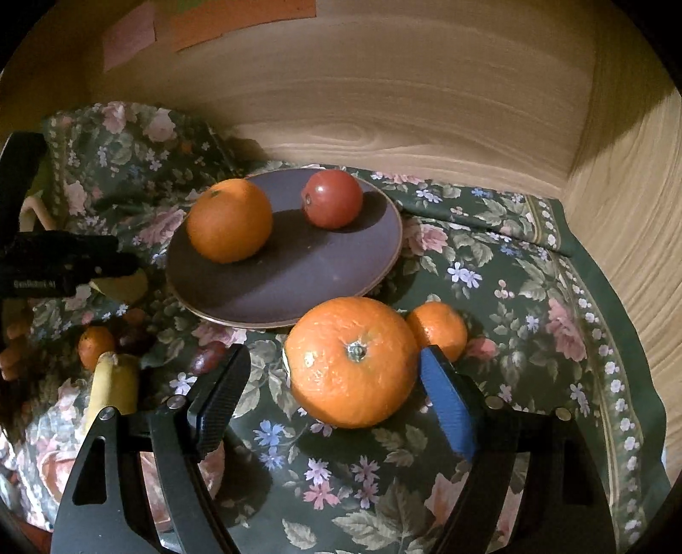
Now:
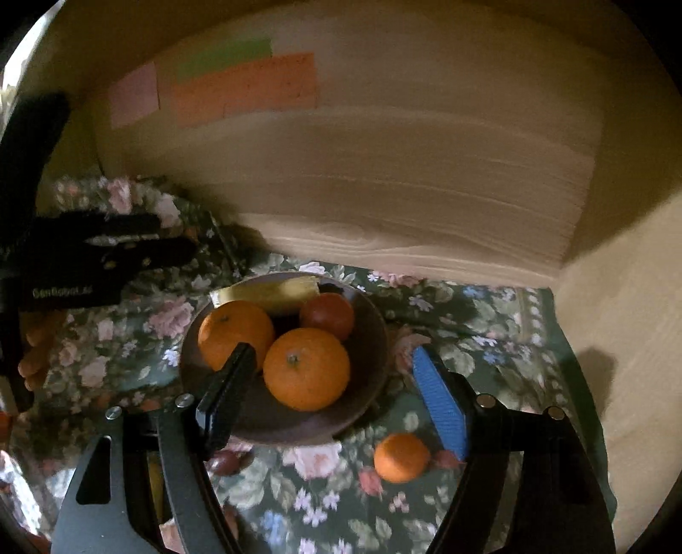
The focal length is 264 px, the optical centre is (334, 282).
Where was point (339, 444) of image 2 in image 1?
hidden
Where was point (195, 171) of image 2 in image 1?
[191, 92]
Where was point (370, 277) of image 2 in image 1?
[373, 176]
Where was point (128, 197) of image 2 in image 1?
[122, 116]
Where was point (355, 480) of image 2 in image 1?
hidden
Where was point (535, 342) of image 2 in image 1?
[550, 243]
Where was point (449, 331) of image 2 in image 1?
[461, 225]
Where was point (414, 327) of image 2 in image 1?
[424, 219]
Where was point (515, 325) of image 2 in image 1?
[529, 223]
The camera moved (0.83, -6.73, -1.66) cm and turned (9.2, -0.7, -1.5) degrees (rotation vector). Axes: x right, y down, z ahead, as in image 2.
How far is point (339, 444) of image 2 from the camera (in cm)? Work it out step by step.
Match in image 1: hidden, so can't triangulate
Estimated depth ~ 17.1 cm
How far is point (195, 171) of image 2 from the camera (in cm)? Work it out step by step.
Match in image 1: (191, 92)
Lens distortion: too large to triangulate
Estimated depth ~ 30.9 cm
